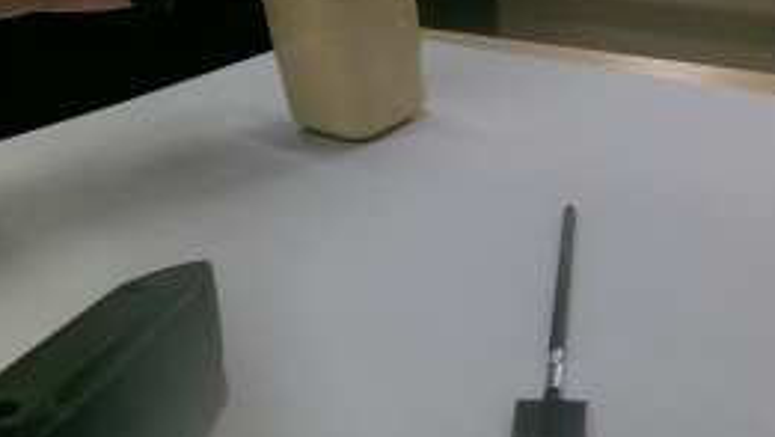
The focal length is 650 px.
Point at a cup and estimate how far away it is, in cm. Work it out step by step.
Pixel: (345, 46)
Endpoints: (278, 57), (416, 22)
Size in pixels = √((416 - 278)² + (57 - 22)²) = 142 px
Real size ≈ 9.7 cm
Depth = focal length · real size / size in pixels = 650 · 9.7 / 142 = 44.4 cm
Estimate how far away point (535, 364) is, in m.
0.251
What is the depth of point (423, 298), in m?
0.292
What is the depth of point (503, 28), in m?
1.827
